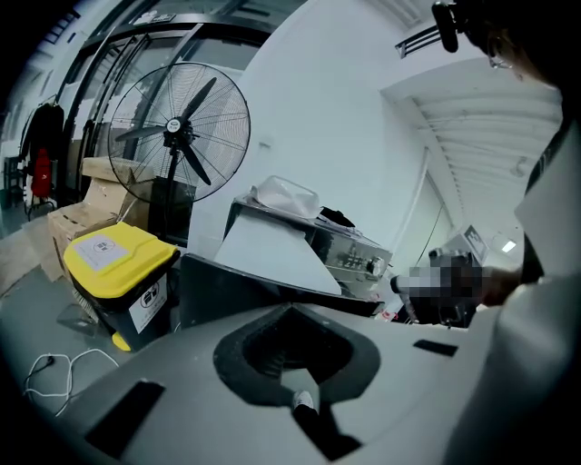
Prompt: Looking from the camera, how much further away is the surface at (178,186) than the large black pedestal fan at pixel (181,136)?
Response: About 59.0 centimeters

Prompt: More than 200 centimeters between the camera and the surface at (251,165)?
Response: No

Prompt: Depth check: which is nearer the camera, the surface at (339,328) or the surface at (239,152)?
Response: The surface at (339,328)

